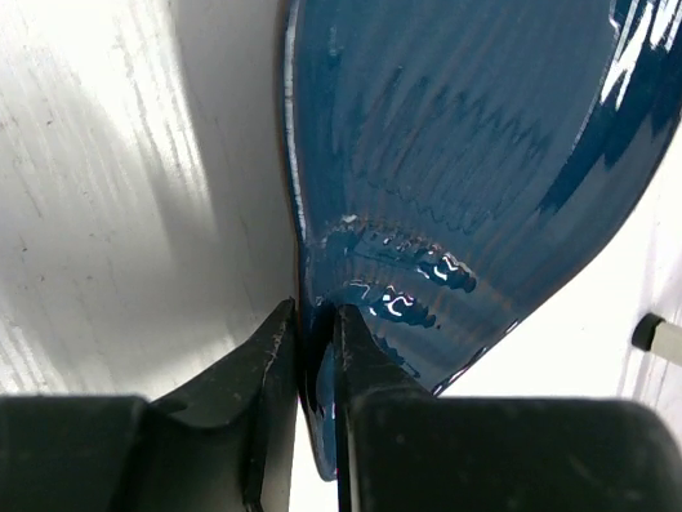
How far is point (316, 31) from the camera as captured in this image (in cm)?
12.6

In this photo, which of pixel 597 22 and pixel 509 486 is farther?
pixel 597 22

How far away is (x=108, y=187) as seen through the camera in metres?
0.114

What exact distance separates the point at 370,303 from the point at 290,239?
0.103 ft

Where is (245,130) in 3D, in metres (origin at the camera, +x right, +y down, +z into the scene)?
(-0.024, -0.032, 0.128)

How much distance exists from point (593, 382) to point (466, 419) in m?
0.304

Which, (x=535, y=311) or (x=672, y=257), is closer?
(x=535, y=311)

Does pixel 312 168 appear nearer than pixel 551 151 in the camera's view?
Yes

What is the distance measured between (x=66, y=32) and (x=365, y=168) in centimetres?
8.0

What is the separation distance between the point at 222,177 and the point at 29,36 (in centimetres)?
4.9

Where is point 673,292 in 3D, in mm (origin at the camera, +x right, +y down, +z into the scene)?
(207, 22, 313)

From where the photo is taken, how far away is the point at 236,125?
0.126m

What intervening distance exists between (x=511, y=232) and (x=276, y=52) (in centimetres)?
11.2

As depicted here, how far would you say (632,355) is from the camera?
31.3 cm

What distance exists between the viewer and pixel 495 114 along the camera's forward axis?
0.168 meters

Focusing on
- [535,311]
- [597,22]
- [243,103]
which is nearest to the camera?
[243,103]

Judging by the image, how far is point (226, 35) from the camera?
117 mm

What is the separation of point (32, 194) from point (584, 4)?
0.179 meters

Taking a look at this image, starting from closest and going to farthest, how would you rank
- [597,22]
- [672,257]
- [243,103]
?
[243,103]
[597,22]
[672,257]

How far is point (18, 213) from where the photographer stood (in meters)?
0.106

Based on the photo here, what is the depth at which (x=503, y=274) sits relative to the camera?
19.4cm

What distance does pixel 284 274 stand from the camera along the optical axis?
0.491ft

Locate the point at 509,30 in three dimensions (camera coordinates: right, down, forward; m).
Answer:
(0.053, -0.071, 0.159)
